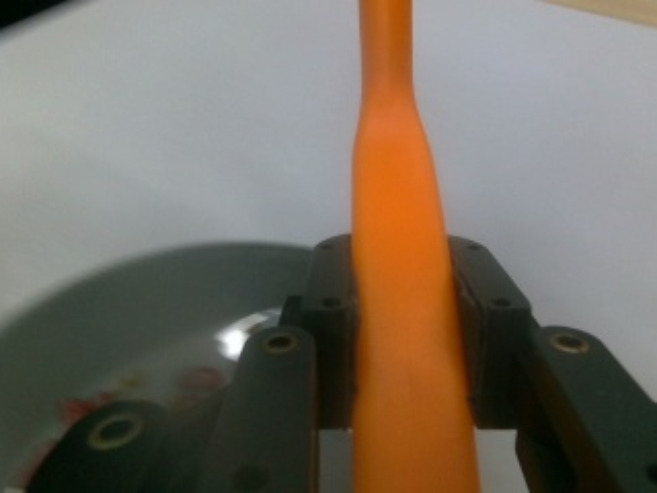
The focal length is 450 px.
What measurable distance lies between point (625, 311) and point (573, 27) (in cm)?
22.7

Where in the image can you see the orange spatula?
[399, 255]

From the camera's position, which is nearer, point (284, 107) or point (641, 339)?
point (641, 339)

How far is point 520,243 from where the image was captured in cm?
19.2

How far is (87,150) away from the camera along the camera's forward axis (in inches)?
10.50

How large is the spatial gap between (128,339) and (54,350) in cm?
2.4

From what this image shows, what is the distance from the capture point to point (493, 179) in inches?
8.56

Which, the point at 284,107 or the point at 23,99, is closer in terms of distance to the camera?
the point at 284,107

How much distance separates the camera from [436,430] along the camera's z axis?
0.235 ft

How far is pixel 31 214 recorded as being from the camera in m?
0.238

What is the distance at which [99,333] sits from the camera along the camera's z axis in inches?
6.71

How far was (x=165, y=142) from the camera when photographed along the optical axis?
26.5cm

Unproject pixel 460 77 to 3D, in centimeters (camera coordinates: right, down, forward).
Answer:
(8.4, -10.7, 27.5)

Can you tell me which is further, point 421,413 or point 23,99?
point 23,99

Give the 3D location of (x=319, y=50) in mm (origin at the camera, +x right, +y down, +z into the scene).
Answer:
(-6, -137, 312)

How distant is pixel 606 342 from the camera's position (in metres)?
0.159

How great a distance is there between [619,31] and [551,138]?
13.1 cm

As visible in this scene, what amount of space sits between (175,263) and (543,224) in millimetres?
159
